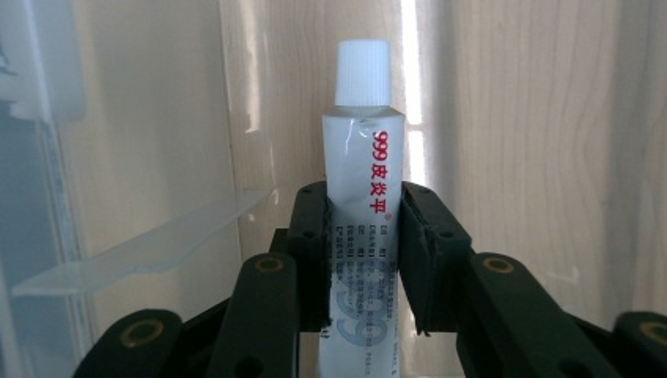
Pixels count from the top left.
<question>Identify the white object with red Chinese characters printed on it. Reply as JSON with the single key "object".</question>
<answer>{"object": "tube of 999 ointment"}</answer>
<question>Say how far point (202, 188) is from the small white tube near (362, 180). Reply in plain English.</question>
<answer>The 3D distance between point (202, 188) and the small white tube near (362, 180) comes to 9 cm.</answer>
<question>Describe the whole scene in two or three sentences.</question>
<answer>A black two-fingered gripper holds a white tube upright by its sides, with its ribbed white cap at the top and red and dark printing on its body. Behind it is a light wood-grain surface. On the left there are clear, see-through panels, one of them sticking out like a small shelf.</answer>
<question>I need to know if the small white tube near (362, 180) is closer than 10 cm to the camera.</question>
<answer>yes</answer>
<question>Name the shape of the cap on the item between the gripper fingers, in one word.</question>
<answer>Cylindrical</answer>
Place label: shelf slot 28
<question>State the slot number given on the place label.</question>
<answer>Slot 28</answer>
